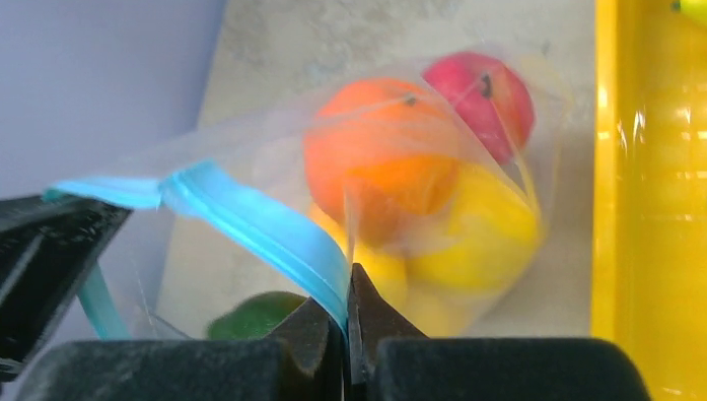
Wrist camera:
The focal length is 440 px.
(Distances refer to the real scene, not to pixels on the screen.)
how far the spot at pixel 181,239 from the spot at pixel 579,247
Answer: 51.2 cm.
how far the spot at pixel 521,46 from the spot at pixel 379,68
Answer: 14.2 cm.
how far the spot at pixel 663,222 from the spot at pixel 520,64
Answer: 16.2 cm.
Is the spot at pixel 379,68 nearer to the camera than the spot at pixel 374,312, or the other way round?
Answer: The spot at pixel 374,312.
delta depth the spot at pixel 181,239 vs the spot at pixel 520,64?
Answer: 26.1 cm.
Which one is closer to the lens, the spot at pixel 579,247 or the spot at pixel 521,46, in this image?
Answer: The spot at pixel 579,247.
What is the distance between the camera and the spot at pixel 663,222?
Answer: 28.4 cm.
